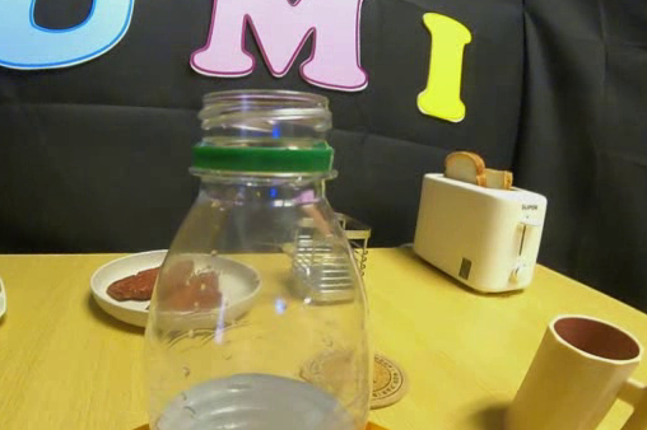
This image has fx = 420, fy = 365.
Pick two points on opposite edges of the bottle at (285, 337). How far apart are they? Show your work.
Physical span ~ 5.4 cm
Edge pixels: (144, 352), (365, 330)
Span in the image = sqrt((365 - 144)**2 + (352 - 330)**2) = 222 px
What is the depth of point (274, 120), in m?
0.08
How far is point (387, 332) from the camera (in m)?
0.43
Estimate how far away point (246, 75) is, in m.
0.66
